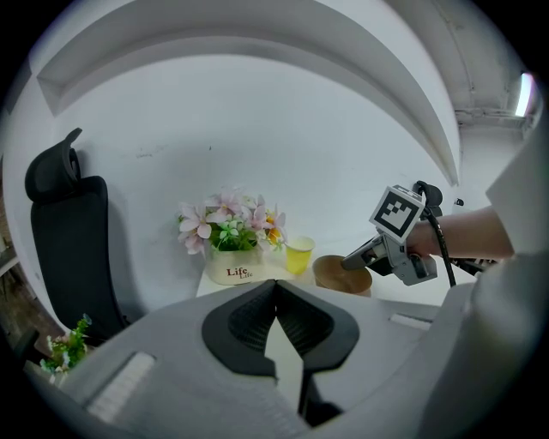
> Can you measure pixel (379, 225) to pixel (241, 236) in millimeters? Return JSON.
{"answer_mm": 220}
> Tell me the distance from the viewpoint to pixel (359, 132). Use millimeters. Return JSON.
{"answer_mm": 358}
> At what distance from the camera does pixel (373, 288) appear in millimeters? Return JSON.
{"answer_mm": 230}
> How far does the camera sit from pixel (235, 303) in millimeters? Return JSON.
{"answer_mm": 67}
